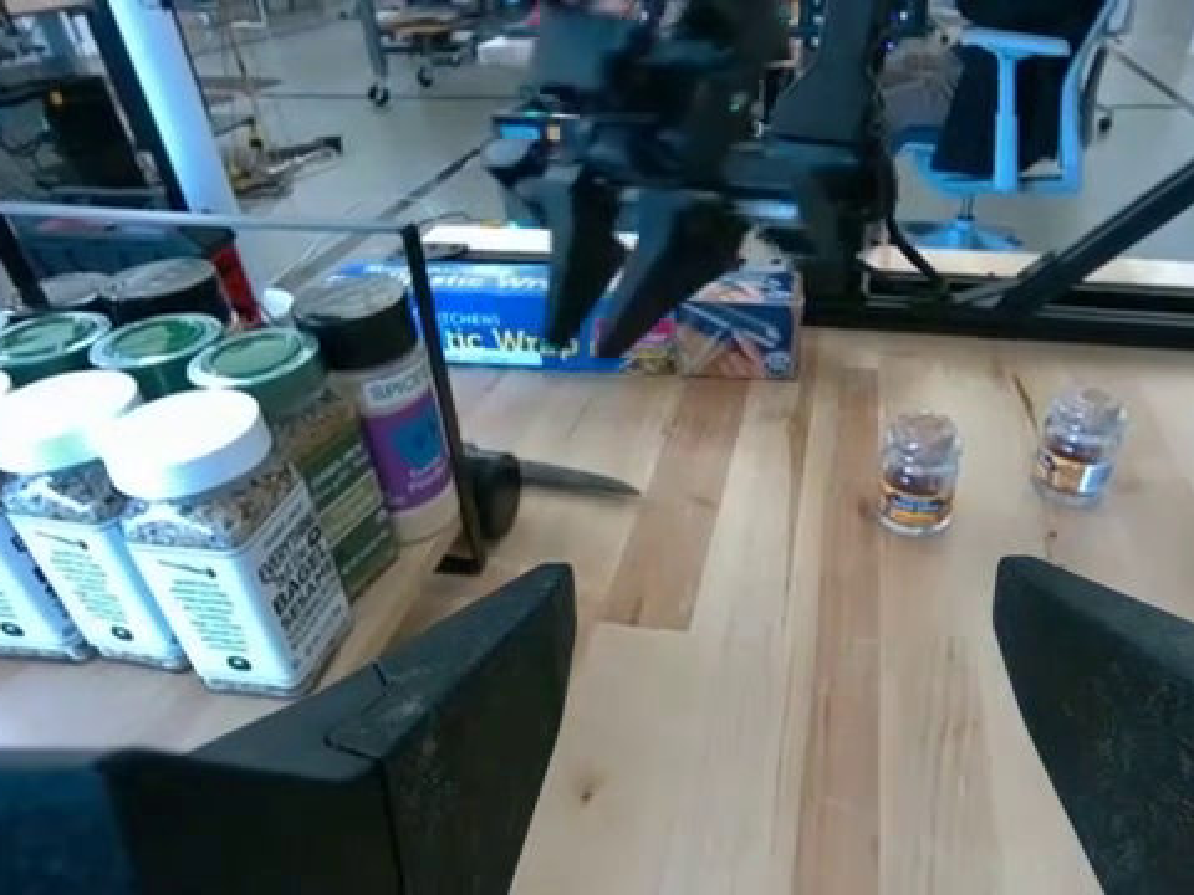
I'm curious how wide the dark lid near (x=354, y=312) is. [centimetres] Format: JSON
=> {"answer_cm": 3.5}
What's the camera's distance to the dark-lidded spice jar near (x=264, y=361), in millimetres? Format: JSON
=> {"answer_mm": 283}
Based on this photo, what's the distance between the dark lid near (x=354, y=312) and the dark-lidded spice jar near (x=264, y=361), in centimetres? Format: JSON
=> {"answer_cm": 3.7}
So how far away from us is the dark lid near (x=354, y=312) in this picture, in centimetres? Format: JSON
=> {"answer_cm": 30.3}
